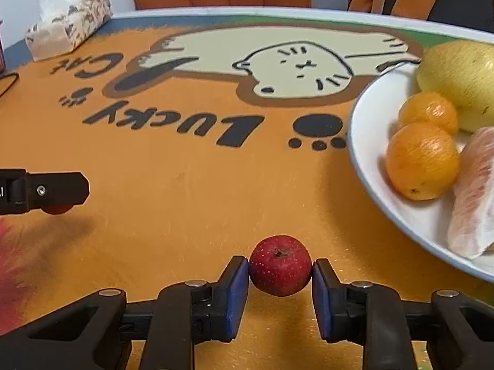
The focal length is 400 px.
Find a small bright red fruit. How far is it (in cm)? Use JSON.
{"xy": [280, 262], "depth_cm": 13.6}
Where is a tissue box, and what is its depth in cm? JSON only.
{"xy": [59, 35], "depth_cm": 49.5}
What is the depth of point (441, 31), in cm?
39.9
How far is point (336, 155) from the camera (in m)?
0.266
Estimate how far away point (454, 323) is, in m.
0.074
